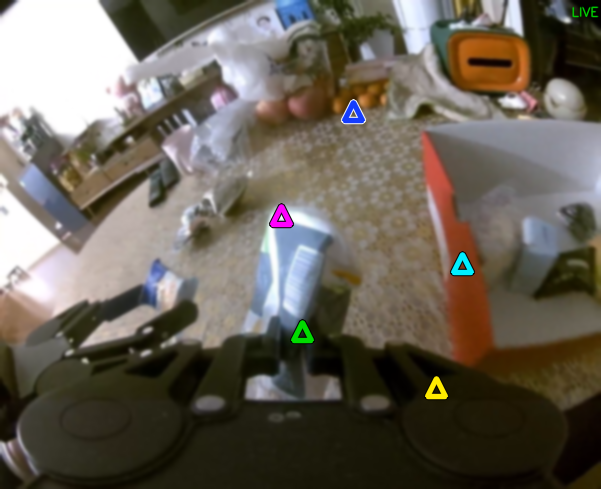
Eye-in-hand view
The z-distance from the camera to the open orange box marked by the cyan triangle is 172 mm.
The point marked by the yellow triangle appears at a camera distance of 57 mm.
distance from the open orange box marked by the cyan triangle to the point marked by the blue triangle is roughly 443 mm
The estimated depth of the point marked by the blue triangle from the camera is 499 mm.
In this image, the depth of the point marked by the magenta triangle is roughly 136 mm.
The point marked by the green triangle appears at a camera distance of 109 mm.
